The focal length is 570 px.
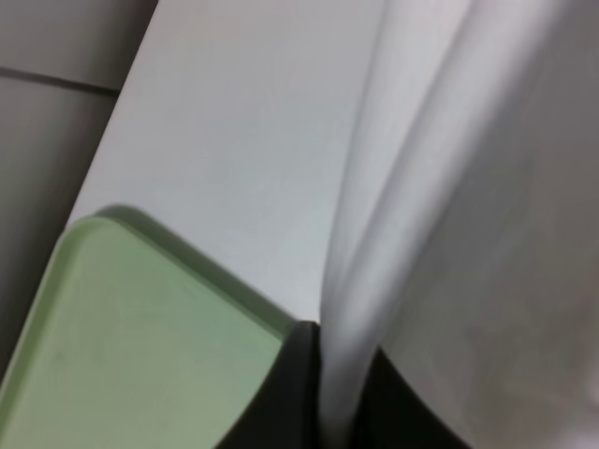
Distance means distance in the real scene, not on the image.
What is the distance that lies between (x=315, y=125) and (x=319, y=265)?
0.202ft

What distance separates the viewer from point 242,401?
10.63 inches

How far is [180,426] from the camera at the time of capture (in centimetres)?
28.3

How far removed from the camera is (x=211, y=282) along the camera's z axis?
274mm

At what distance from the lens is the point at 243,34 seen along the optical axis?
26.4 centimetres

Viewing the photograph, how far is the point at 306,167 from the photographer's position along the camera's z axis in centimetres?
25.3

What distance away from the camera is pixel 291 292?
0.257 meters

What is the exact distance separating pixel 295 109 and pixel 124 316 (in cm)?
13.8

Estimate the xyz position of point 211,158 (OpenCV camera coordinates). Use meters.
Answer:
(-0.041, -0.030, 0.271)

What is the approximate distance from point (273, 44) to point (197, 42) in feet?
0.136

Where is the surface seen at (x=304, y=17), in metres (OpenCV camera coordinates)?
(0.003, -0.090, 0.251)

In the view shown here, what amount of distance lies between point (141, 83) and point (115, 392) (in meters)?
0.159

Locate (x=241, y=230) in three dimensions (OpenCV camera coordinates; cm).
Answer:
(-2.7, 0.4, 26.6)

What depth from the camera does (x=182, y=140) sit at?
278mm

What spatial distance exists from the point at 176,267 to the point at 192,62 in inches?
3.95

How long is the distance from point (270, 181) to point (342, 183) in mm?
35

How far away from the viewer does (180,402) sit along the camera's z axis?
282 millimetres

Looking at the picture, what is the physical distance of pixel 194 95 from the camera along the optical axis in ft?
0.904
